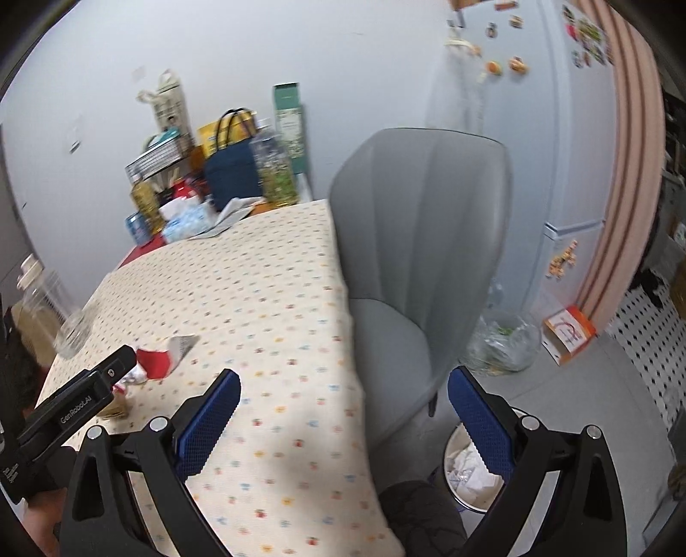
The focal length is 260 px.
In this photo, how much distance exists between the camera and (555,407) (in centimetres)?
72.7

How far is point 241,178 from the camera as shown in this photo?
0.63m

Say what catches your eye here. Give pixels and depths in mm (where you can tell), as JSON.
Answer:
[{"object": "grey chair", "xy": [425, 240], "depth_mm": 552}, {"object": "red wrapper", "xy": [161, 358], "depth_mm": 283}, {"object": "round bin", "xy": [467, 467]}, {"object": "orange box", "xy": [568, 332]}]

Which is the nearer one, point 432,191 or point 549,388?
point 432,191

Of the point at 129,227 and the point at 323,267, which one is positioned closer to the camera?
the point at 323,267

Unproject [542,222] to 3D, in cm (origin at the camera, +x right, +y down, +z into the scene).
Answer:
(68.8, -24.6, 69.3)

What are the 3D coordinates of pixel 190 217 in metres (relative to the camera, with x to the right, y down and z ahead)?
(-0.387, -0.194, 0.570)

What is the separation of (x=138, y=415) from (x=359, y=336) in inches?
20.61

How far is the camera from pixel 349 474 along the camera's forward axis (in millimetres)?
172

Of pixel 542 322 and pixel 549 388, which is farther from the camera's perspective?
pixel 542 322

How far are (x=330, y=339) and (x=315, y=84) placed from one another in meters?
0.95

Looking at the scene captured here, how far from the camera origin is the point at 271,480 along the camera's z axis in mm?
169

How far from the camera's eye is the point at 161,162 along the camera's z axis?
0.70 meters

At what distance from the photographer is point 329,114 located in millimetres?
835

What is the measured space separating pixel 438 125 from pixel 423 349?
0.88 m

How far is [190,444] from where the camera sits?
0.06m

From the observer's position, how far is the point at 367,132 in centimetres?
90.2

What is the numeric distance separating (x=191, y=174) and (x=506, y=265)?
1329 mm
